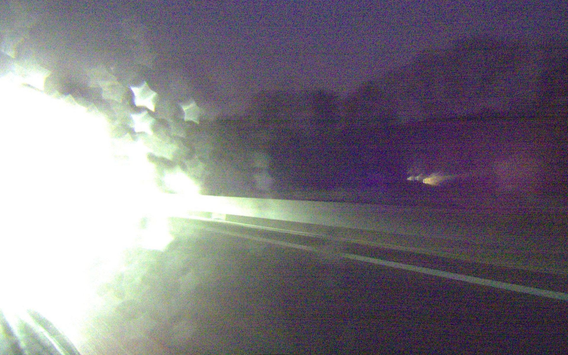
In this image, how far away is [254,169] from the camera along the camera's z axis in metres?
50.8

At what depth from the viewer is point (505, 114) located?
3458cm

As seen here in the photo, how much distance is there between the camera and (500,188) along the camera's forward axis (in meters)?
25.8

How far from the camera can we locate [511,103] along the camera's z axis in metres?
37.1

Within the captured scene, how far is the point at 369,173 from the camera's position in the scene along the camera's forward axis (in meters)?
35.0

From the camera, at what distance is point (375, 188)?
31648 millimetres

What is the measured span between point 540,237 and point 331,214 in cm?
400

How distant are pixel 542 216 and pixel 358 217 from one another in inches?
129

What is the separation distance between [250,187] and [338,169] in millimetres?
16413

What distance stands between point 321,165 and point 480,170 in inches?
716

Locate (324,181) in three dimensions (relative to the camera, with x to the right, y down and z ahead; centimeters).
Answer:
(593, 62, 3878)

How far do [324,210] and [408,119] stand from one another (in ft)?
136

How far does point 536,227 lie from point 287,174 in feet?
129

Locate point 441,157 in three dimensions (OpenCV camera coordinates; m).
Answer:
(16.61, -1.91, 30.36)

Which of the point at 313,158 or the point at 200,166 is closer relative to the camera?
the point at 313,158

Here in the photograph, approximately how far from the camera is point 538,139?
87.5ft

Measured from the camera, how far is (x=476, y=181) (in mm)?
27282

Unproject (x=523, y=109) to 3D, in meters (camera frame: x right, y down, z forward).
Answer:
(27.70, -7.47, 33.54)

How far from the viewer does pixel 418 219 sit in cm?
615

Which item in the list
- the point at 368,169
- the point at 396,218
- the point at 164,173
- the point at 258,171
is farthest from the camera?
the point at 164,173

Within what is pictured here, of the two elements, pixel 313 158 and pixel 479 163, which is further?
pixel 313 158

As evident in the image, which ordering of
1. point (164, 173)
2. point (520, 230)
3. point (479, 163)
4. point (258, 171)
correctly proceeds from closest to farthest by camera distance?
point (520, 230)
point (479, 163)
point (258, 171)
point (164, 173)

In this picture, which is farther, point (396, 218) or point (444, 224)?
point (396, 218)
